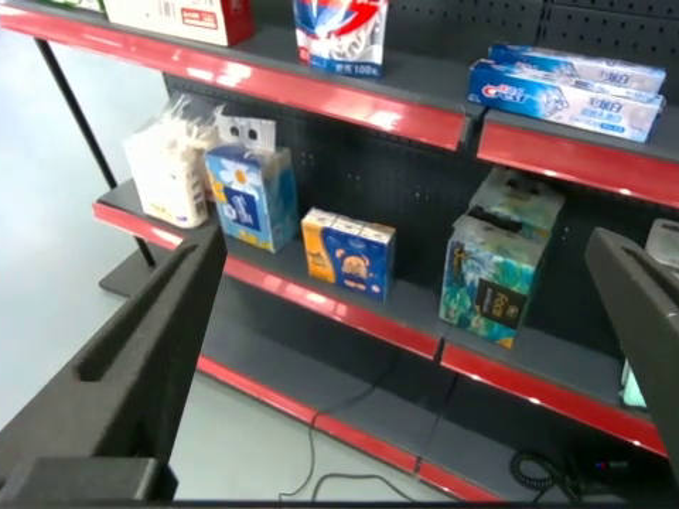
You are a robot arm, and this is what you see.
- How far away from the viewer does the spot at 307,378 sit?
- 109.4 cm
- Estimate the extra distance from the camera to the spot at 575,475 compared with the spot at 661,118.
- 40.8 cm
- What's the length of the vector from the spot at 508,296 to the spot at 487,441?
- 46.0 cm
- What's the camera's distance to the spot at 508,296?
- 66.8 cm
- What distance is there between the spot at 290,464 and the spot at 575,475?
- 60.4 cm
